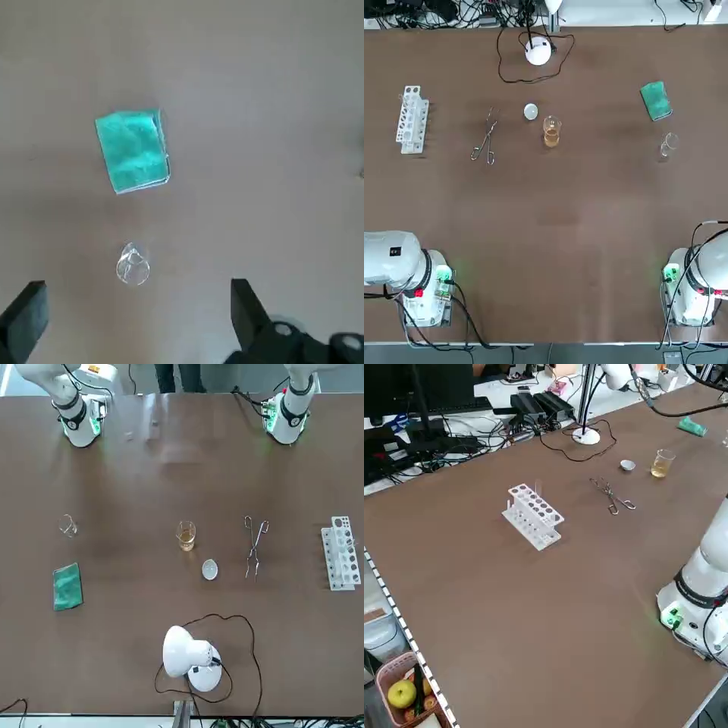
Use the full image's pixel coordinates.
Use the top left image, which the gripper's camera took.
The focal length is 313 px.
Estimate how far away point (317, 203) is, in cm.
61.1
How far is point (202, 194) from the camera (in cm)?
60.8
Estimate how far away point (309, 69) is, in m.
0.573
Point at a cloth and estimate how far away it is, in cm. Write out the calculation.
Location: (134, 150)
Endpoints: (126, 110), (144, 188)
Apparent span = √((144 − 126)² + (188 − 110)²) = 80 px
True span ≈ 14.7 cm
Depth = focal length × true span / apparent span = 313 × 14.7 / 80 = 57.5 cm
